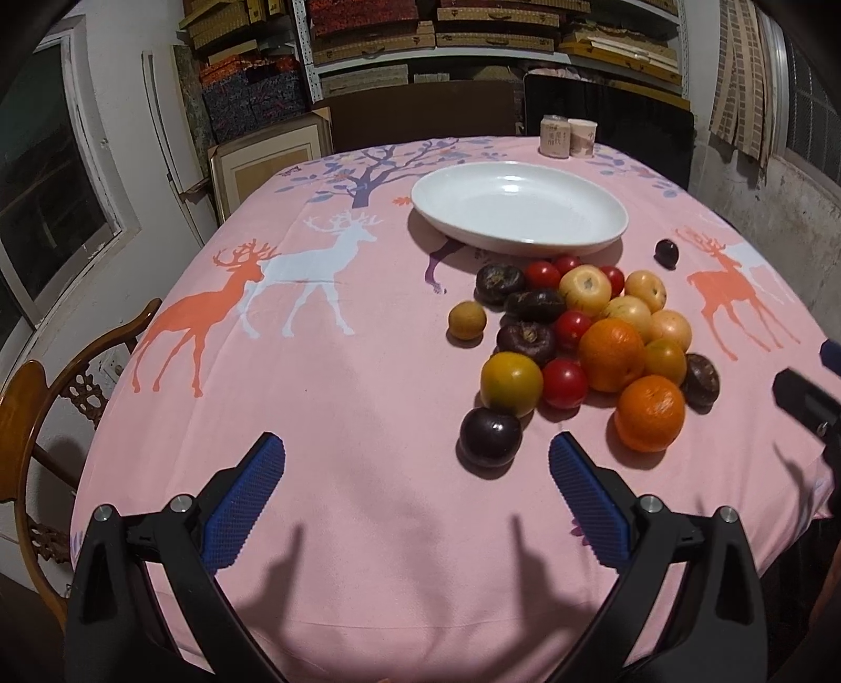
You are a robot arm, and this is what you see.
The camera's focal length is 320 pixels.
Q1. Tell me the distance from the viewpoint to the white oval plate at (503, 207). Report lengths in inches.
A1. 14.4 inches.

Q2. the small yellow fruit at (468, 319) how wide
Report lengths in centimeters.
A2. 2.6 centimeters.

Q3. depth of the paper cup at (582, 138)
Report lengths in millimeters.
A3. 515 millimeters.

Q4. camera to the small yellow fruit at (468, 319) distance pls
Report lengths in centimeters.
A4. 21.9 centimeters.

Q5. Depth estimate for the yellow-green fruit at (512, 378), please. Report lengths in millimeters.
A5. 168 millimeters.

